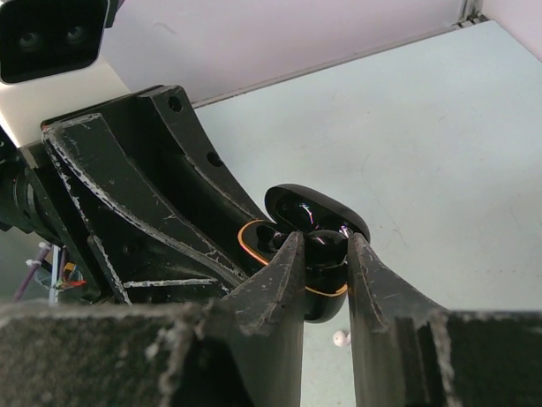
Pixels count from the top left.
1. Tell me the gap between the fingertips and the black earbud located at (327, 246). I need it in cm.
The fingertips are 0.3 cm from the black earbud located at (327, 246).
